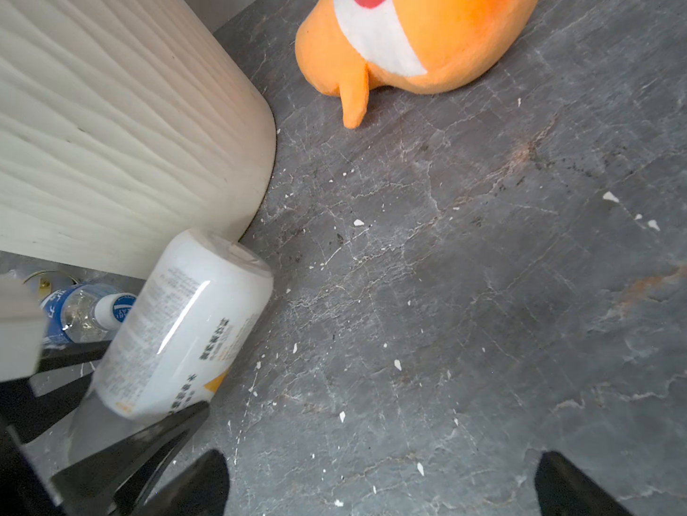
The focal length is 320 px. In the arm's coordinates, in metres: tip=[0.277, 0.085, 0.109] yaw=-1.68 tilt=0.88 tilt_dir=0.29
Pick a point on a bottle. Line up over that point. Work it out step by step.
Bottle: at (88, 309)
Going straight down, the gripper lands at: (453, 431)
Error right in the picture ~ -0.316 m
Error up in the picture ~ 0.090 m
Picture right, in the arm's axes = (cos(yaw), sin(yaw)) = (cos(-1.68), sin(-1.68)) = (-0.109, -0.994)
Picture up, in the arm's axes = (-sin(yaw), cos(yaw)) = (0.994, -0.109)
Move = error right * picture right + error up * picture up = -0.316 * (-0.109, -0.994) + 0.090 * (0.994, -0.109) = (0.124, 0.304) m
New position = tip + move = (0.277, 0.085) + (0.124, 0.304) = (0.401, 0.389) m
Distance to move = sqrt(0.124**2 + 0.304**2) = 0.328 m
Lined up to begin with (within 0.02 m)? 0.328 >= 0.02, so no
